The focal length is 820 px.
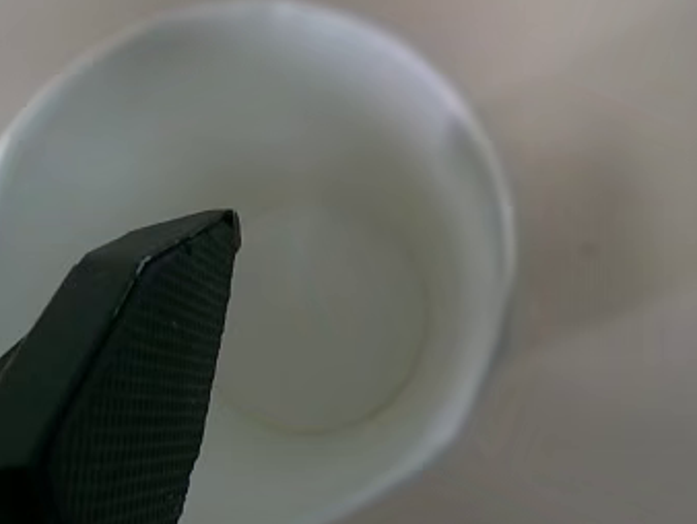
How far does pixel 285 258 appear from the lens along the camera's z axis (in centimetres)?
18.8

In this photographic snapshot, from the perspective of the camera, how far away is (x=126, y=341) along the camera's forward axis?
0.240ft

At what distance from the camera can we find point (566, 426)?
0.185 m

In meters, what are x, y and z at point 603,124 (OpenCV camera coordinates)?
(0.063, -0.034, 0.195)

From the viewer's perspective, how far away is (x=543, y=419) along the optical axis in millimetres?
185

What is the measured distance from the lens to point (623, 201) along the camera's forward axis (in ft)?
0.631

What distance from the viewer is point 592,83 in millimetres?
197

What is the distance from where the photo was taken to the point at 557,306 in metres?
0.189

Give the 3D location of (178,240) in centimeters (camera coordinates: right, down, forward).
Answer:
(-1.8, -0.2, 8.8)

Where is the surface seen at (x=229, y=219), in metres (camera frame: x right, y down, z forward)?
(-0.015, -0.006, 0.106)

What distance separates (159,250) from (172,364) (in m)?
0.011

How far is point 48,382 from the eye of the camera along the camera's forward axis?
0.067 meters

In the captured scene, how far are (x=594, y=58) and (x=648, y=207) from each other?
4.0 cm

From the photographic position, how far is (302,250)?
189 millimetres
